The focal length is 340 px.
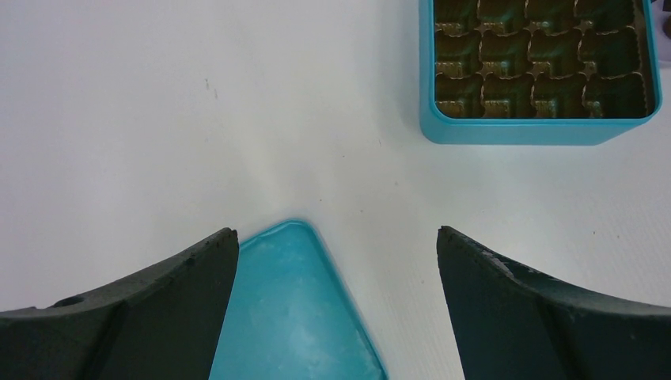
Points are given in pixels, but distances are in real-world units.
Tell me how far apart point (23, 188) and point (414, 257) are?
0.424m

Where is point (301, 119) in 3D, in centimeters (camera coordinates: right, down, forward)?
(-4.1, -7.5, 35.6)

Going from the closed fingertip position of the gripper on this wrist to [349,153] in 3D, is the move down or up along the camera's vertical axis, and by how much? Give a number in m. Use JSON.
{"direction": "up", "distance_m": 0.056}

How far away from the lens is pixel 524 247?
1.031 ft

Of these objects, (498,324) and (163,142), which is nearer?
(498,324)

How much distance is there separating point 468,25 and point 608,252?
250mm

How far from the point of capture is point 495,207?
0.323 metres

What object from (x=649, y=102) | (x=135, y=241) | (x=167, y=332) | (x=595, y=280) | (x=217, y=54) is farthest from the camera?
(x=217, y=54)

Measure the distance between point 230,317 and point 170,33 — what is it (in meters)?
0.320

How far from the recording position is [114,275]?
1.132ft

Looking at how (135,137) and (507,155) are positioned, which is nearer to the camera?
(507,155)

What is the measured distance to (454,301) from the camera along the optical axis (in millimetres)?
124

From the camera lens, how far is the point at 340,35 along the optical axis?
1.206ft

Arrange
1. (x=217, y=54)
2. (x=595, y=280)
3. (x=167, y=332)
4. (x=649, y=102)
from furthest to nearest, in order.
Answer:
(x=217, y=54) → (x=595, y=280) → (x=649, y=102) → (x=167, y=332)

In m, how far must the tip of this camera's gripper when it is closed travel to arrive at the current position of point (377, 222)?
0.186

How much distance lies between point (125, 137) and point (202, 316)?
1.112 feet

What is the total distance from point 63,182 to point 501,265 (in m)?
0.442

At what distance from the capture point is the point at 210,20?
0.386 metres

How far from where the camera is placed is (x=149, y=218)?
35.2 cm

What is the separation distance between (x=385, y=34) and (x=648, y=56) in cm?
22.9

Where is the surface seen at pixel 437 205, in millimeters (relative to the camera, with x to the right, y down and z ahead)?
(93, 14, 328)

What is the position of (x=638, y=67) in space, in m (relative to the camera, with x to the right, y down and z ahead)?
(0.248, -0.103, 0.282)

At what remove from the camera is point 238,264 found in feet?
1.096

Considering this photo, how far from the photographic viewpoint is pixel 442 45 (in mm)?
325

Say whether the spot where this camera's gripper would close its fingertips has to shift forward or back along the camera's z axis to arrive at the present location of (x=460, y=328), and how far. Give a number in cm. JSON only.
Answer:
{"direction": "back", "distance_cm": 2.9}

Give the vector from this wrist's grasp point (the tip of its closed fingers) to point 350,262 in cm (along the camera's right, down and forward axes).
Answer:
(1.1, 5.0, 17.7)

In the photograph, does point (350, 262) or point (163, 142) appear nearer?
point (350, 262)
